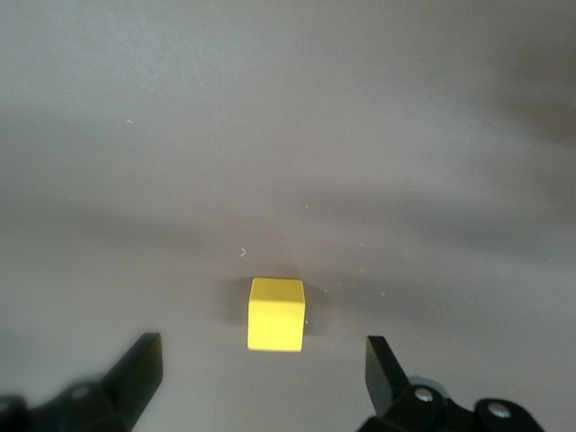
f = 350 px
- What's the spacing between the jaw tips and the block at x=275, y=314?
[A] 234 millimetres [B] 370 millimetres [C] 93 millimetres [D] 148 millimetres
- D
